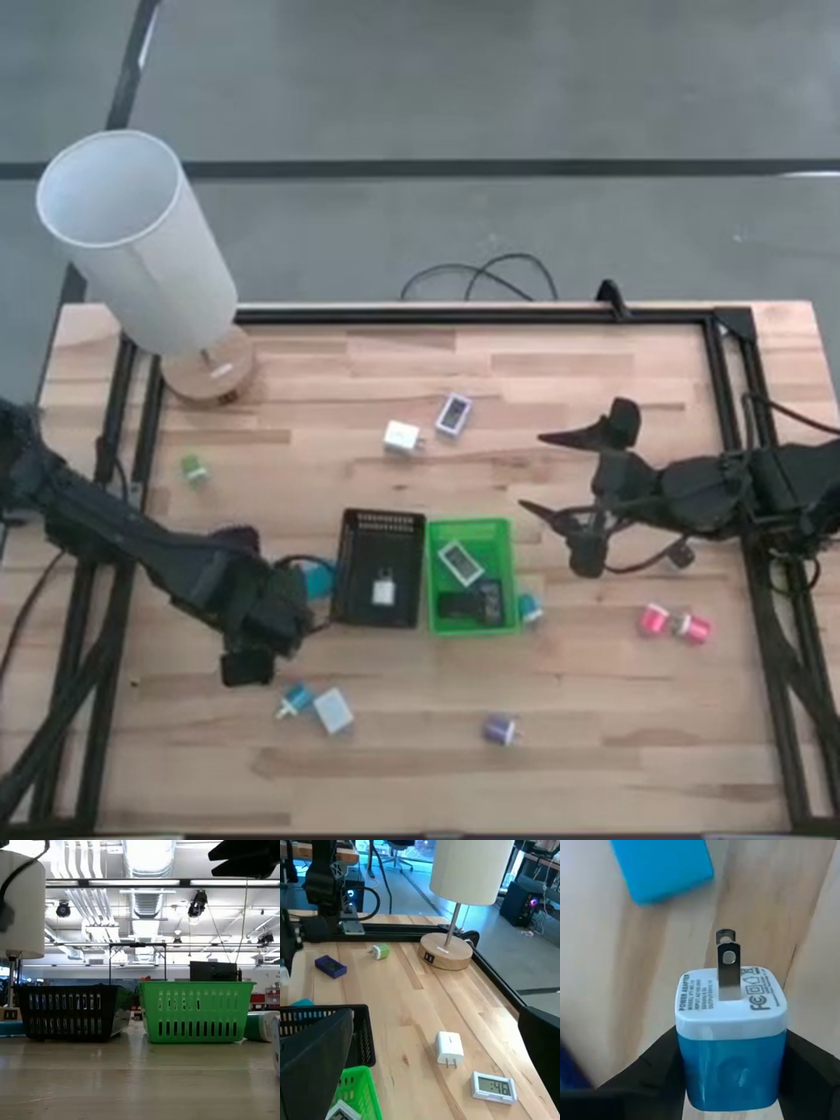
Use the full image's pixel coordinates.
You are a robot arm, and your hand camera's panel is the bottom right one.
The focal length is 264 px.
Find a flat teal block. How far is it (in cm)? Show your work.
Pixel: (660, 869)
Edges: (622, 872), (712, 872)
Span in the image = 712 − 622 = 90 px
True span ≈ 3.6 cm
Depth = focal length × true span / span in the image = 264 × 3.6 / 90 = 10.6 cm
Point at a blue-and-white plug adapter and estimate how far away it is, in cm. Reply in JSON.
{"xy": [730, 1042], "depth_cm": 7.0}
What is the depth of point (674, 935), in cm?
12.6
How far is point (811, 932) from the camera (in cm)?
12.1
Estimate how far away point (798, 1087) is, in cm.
7.4
